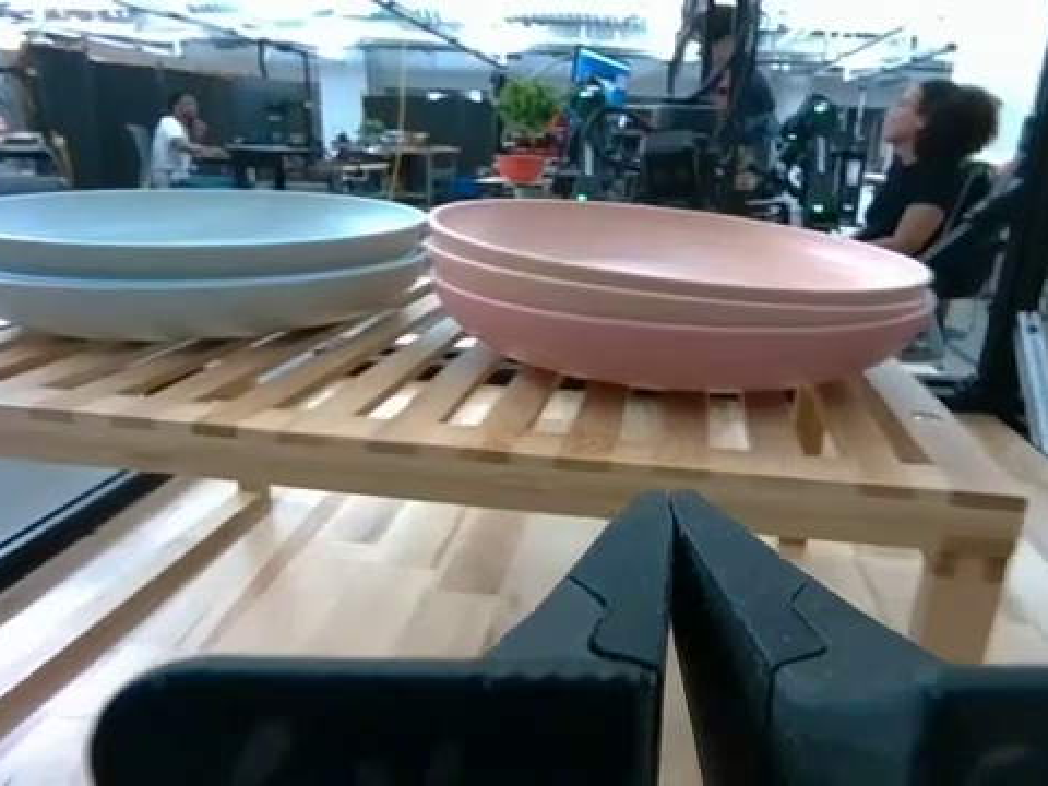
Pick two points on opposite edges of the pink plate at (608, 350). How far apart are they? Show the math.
Actual size ≈ 14.9 cm
Edge pixels: (468, 330), (902, 348)
Size in pixels = √((902 − 468)² + (348 − 330)²) = 434 px
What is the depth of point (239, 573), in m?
0.425
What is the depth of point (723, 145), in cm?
61.8
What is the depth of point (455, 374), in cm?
26.6
